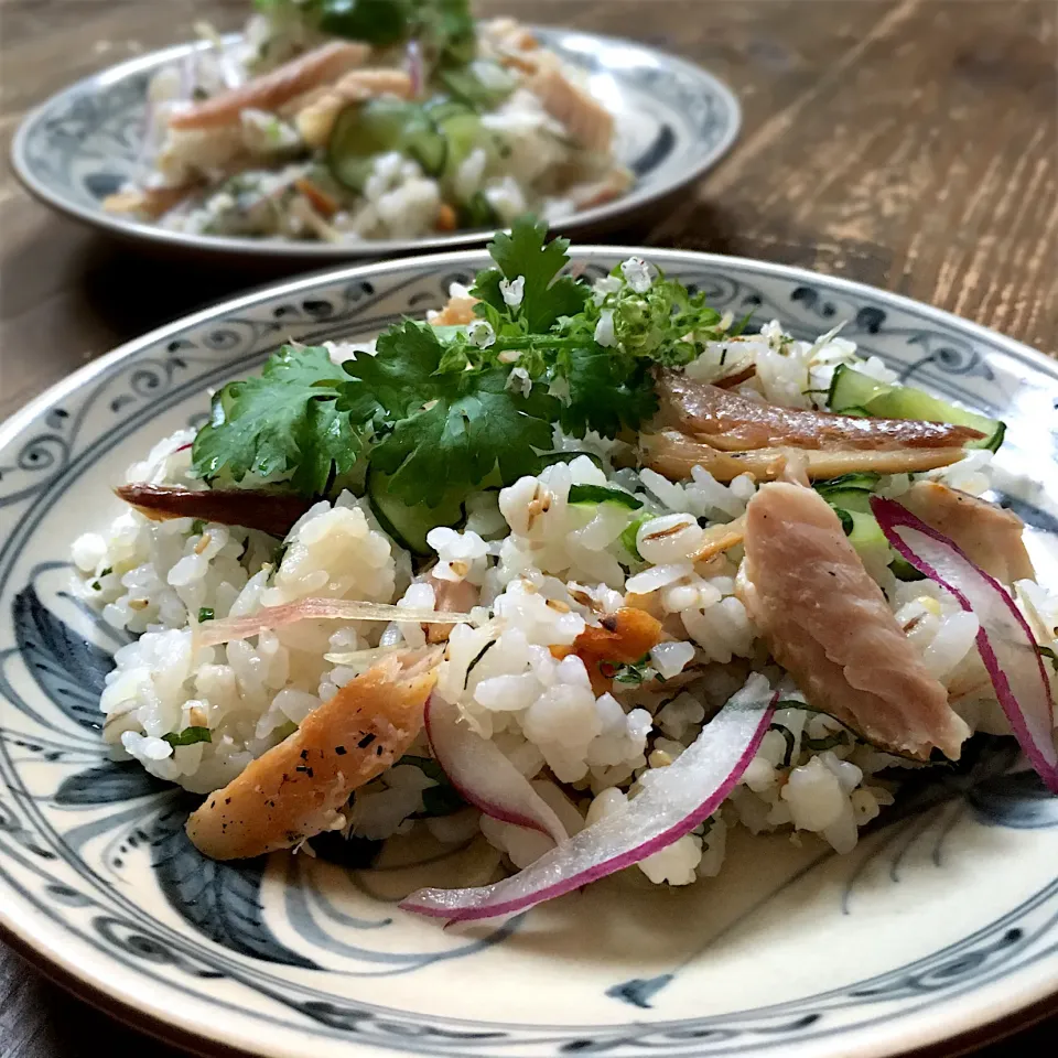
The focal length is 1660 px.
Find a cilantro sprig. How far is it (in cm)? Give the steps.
Location: (465, 385)
Endpoints: (196, 464), (712, 310)
Size in the image = √((712 − 196)² + (464 − 310)²) = 538 px
Real size ≈ 9.2 cm
Depth = focal length × real size ÷ size in the image = 1660 × 9.2 ÷ 538 = 28.4 cm
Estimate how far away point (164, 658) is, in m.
0.27
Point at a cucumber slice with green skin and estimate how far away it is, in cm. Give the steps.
Location: (906, 406)
Endpoints: (831, 384), (1003, 434)
Size in the image = √((1003 − 831)² + (434 − 384)²) = 179 px
Real size ≈ 3.2 cm
Depth = focal length × real size ÷ size in the image = 1660 × 3.2 ÷ 179 = 29.7 cm
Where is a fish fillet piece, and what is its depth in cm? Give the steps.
Location: (790, 423)
Endpoints: (662, 406), (982, 436)
Size in the image = √((982 − 662)² + (436 − 406)²) = 321 px
Real size ≈ 5.5 cm
Depth = focal length × real size ÷ size in the image = 1660 × 5.5 ÷ 321 = 28.4 cm
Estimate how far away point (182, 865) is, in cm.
25.1
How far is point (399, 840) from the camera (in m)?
0.26
